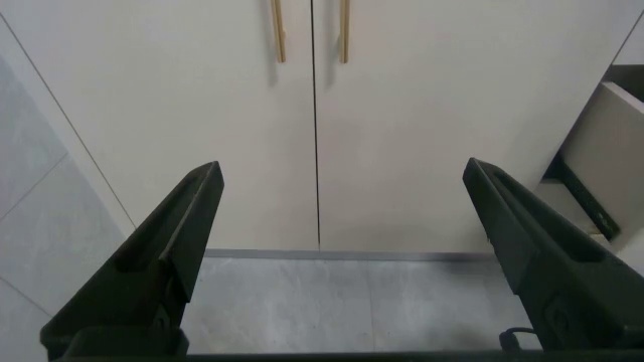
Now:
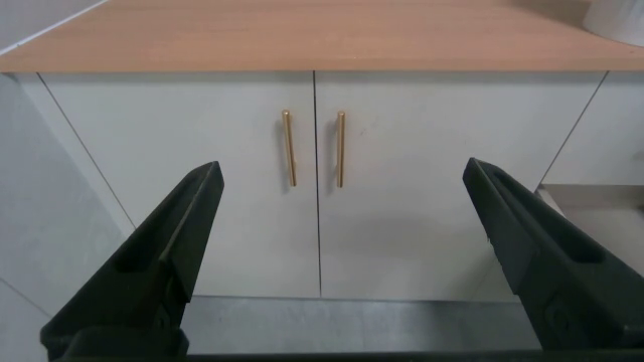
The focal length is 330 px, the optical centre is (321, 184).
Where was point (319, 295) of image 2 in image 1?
[317, 247]
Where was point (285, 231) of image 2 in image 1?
[274, 152]
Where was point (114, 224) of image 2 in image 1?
[61, 143]
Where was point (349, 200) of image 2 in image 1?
[355, 100]
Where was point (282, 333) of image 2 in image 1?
[272, 291]
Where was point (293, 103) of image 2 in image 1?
out of view
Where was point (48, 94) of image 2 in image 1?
out of view
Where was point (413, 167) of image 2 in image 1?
[439, 41]
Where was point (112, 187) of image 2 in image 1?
[52, 84]
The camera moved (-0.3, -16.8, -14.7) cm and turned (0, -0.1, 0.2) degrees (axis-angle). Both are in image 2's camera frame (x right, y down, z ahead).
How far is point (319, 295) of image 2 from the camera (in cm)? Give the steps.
Same point in image 1: (317, 247)
Lens distortion: small
With the camera's turn undone = (317, 247) rotated by (0, 0.1, -0.2) degrees = (318, 247)
Parallax in y = 247 − 295 = -48 px
Pixels from centre = 247 − 184 = 63 px
Depth = (focal length × move down − pixels from centre × move ahead) / parallax = (330 × (-16.8) − 63 × (-14.7)) / (-48) = (-5544 − (-926.1)) / (-48) = -4617.9 / (-48) = 96.2 cm
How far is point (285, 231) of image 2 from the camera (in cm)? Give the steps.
Same point in image 1: (274, 152)
Lens distortion: small
With the camera's turn undone = (274, 152) rotated by (0, 0.1, -0.2) degrees = (274, 152)
Parallax in y = 152 − 231 = -79 px
Pixels from centre = 152 − 184 = -32 px
Depth = (focal length × move down − pixels from centre × move ahead) / parallax = (330 × (-16.8) − (-32) × (-14.7)) / (-79) = (-5544 − 470.4) / (-79) = -6014.4 / (-79) = 76.1 cm
